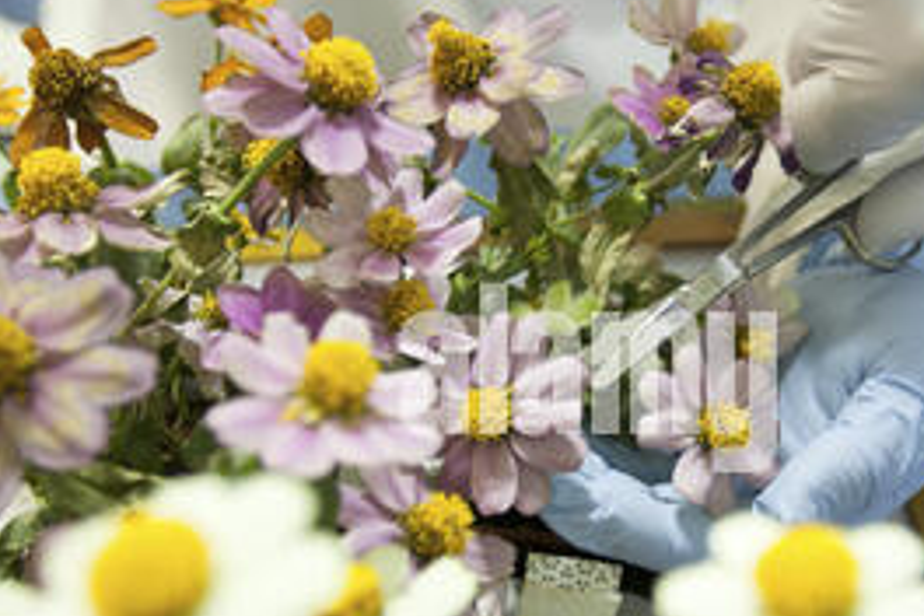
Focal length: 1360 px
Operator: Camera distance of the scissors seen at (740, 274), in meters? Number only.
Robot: 0.353
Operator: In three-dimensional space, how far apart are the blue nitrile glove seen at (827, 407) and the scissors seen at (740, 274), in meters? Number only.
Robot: 0.052
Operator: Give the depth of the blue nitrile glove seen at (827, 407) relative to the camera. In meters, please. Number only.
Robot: 0.381
